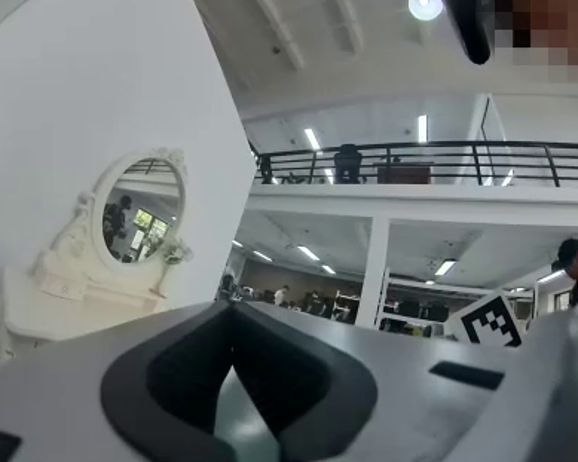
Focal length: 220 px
**Question:** Now determine: the table located at <78, 296> or the spot at pixel <281, 379>, which is farther from the camera?
**Answer:** the table located at <78, 296>

**Question:** From the camera's point of view, which is nearer: the spot at pixel <379, 57> or the spot at pixel <158, 254>?
**Answer:** the spot at pixel <158, 254>

**Question:** Which is closer: the spot at pixel <189, 83>, the spot at pixel <60, 66>?
**Answer:** the spot at pixel <60, 66>

**Question:** distance from camera to the spot at pixel <289, 155>?
**Answer:** 413.0 cm

**Question:** Please tell me the depth of the spot at pixel <373, 245> as seen from the camera.
**Answer:** 304.7 cm

**Question:** Estimate, in the real 3D scene, the distance from the table located at <78, 296> to the spot at pixel <189, 83>.
**Answer:** 121.4 cm

**Question:** How far does the spot at pixel <60, 66> sit from the spot at pixel <379, 57>?
**Answer:** 549.9 cm

